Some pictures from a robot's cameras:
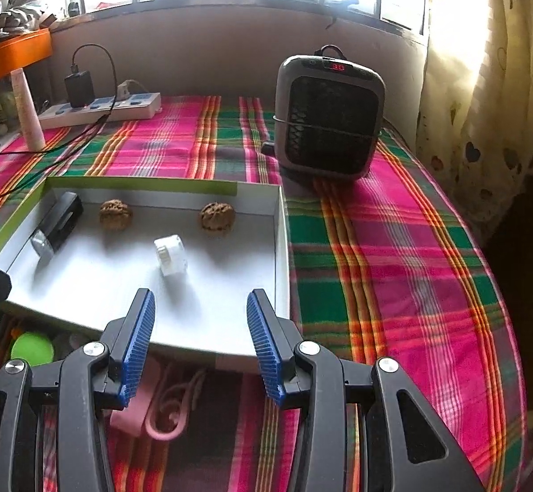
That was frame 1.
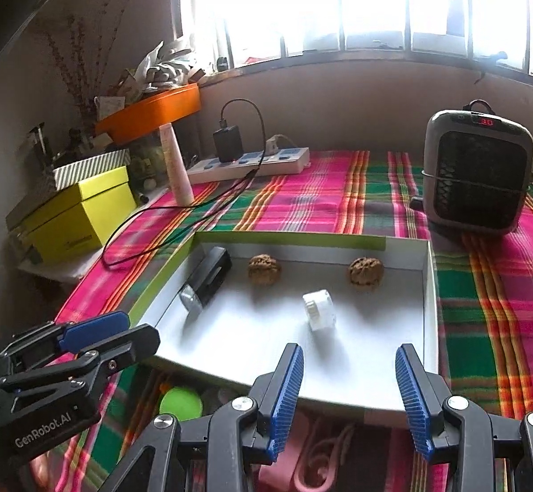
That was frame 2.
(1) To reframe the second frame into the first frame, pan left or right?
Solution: Right
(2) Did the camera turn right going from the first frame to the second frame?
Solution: No
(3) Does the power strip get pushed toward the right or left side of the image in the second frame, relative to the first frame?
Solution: Right
